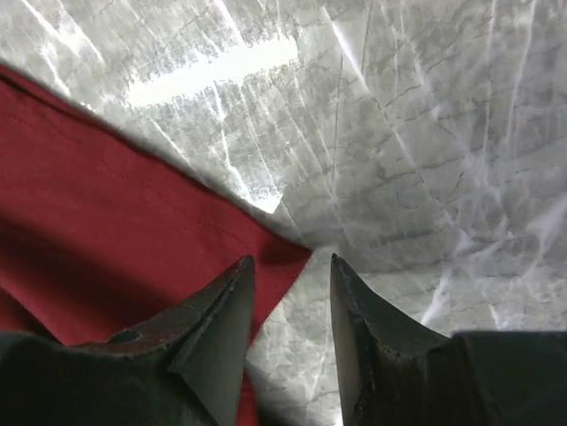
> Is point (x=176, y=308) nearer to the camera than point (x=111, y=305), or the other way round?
Pretty sure it's point (x=176, y=308).
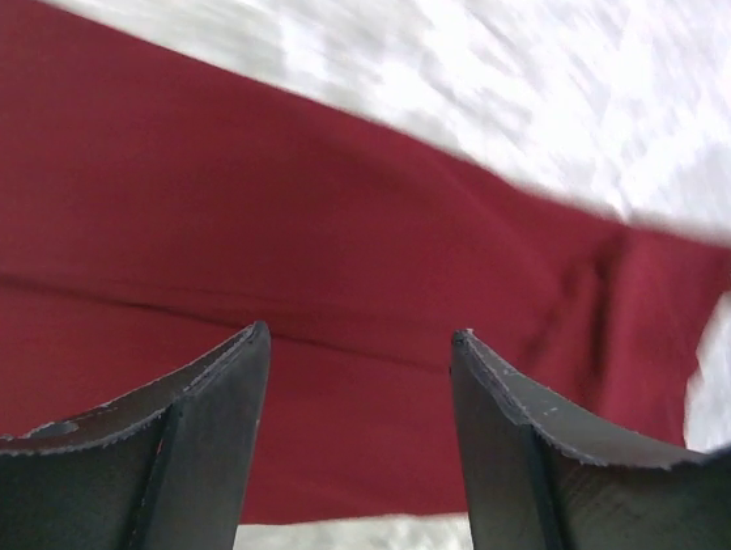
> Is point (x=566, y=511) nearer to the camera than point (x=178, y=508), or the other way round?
Pretty sure it's point (x=566, y=511).
